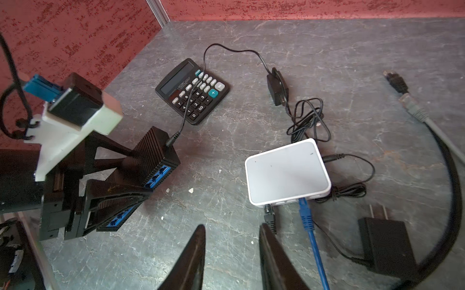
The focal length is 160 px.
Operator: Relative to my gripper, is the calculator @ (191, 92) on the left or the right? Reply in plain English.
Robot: It's left for the calculator @ (191, 92).
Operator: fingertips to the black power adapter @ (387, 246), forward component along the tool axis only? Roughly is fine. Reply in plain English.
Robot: About 4 cm.
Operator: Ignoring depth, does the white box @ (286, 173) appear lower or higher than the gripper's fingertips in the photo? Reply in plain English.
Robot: The white box @ (286, 173) is higher in the photo.
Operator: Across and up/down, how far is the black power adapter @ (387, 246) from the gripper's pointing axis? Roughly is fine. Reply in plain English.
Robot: Move the gripper 16 cm right and 8 cm down.
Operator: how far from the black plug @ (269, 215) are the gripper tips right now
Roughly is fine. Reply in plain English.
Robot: My estimate: 14 cm.
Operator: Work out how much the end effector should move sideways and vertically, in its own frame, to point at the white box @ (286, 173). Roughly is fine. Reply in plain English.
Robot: To center the white box @ (286, 173) on the tool axis, the gripper moves 8 cm right and 5 cm down.
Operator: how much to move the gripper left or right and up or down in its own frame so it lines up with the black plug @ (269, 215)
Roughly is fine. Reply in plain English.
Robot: In the tool frame, pointing the fingers straight at the black plug @ (269, 215) calls for a shift of 5 cm right and 9 cm down.
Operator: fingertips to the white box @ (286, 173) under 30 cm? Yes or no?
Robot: yes
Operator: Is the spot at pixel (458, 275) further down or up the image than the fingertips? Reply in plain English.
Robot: The spot at pixel (458, 275) is further down in the image.
